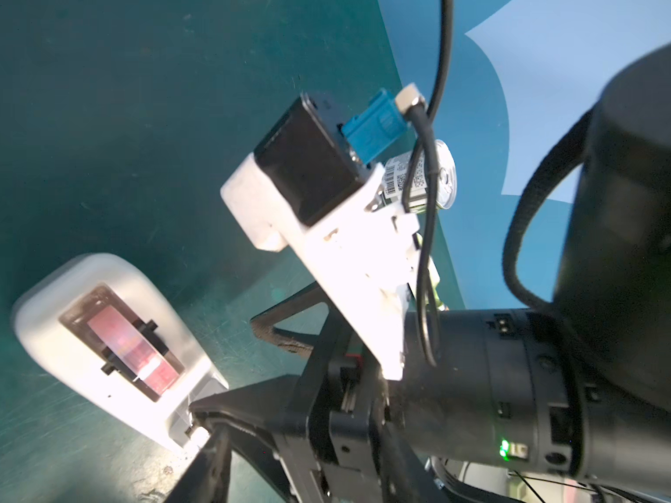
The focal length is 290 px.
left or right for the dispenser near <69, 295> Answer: left
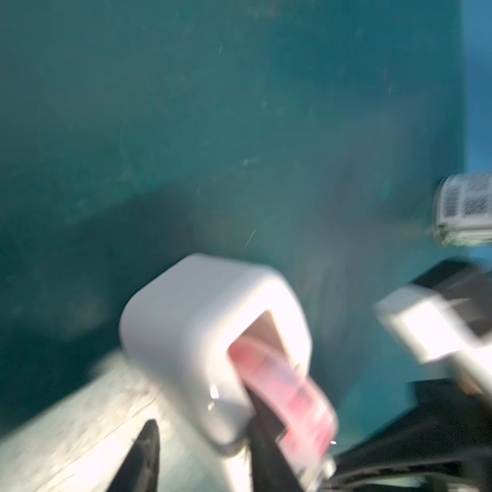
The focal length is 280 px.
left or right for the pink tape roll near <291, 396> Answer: right
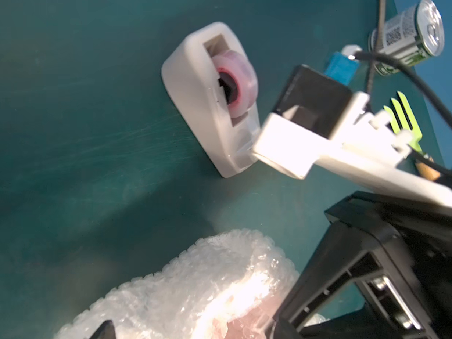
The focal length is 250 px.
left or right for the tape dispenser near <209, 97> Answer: right
